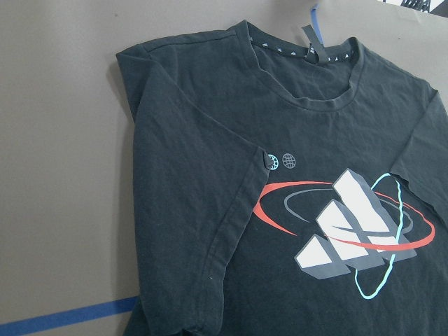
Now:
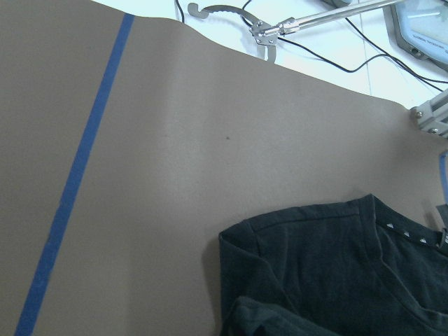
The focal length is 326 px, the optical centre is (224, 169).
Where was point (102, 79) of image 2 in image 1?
out of view
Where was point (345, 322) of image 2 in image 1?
[234, 111]
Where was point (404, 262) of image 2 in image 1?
[278, 68]
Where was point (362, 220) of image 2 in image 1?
[240, 39]
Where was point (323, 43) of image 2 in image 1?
out of view
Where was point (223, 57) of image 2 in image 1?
out of view
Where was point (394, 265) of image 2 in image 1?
[270, 71]
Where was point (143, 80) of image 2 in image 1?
out of view
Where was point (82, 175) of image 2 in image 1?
out of view
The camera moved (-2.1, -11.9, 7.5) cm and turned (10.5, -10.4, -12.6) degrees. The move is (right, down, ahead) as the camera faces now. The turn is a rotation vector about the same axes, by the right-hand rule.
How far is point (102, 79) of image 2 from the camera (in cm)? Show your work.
Same point in image 1: out of view, so can't triangulate
Depth by eye ≈ 29.9 cm
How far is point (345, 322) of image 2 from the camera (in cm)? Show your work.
Same point in image 1: (234, 111)
Lens distortion: small
Corrected for the turn = (234, 111) rotated by (-10.5, 10.4, 12.6) degrees = (299, 181)
Parallax in y = 181 − 322 = -141 px
Pixels from centre = 181 − 169 = 12 px
Depth = (focal length × move down − pixels from centre × move ahead) ÷ parallax = (326 × (-11.9) − 12 × 7.5) ÷ (-141) = (-3879.4 − 90) ÷ (-141) = -3969.4 ÷ (-141) = 28.2 cm
